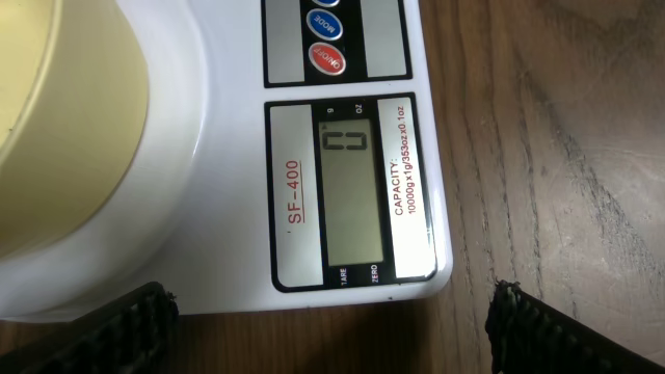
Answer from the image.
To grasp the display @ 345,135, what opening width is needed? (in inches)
0.7 in
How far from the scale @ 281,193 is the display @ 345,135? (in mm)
32 mm
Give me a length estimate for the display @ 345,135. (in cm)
5.2 cm
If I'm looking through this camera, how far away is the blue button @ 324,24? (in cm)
13.4 cm
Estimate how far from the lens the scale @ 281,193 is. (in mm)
120 mm
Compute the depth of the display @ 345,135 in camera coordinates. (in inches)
4.9 in
